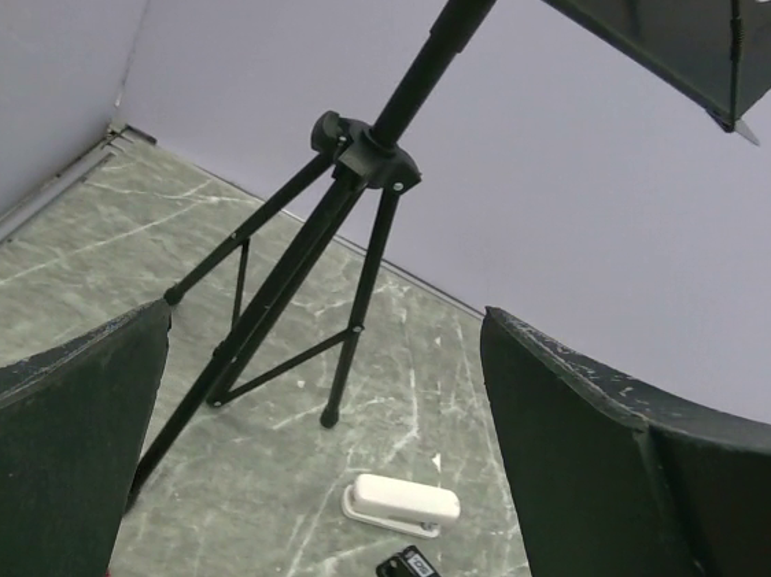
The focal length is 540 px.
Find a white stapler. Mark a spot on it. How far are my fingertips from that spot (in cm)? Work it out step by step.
Where the fingertips would meet: pixel (323, 316), depth ~ 14.9 cm
White stapler: pixel (404, 506), depth ~ 48.4 cm
Ahead = object depth - fingertip depth = 48.4 - 14.9 = 33.5 cm
Right of the fingertips ~ 5.9 cm
Down from the fingertips ~ 21.2 cm
Straight-line distance = sqrt(ahead**2 + right**2 + down**2) = sqrt(33.5**2 + 5.9**2 + 21.2**2) = 40.1 cm
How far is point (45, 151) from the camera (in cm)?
60.7
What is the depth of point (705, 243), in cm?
75.6
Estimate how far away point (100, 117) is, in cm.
72.6
